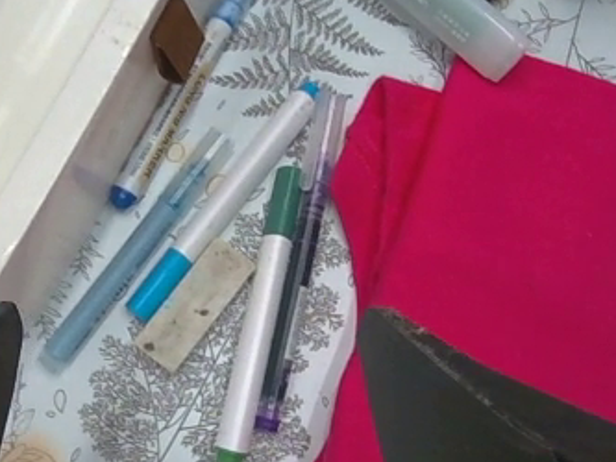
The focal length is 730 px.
- Where along the depth axis is the magenta cloth @ [579, 283], counting from the camera?
- Approximately 30.0 centimetres.
- Depth reading at the pens @ [232, 194]?
- 30.0 centimetres from the camera.
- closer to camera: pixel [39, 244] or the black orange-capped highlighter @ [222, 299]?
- I don't see a black orange-capped highlighter.
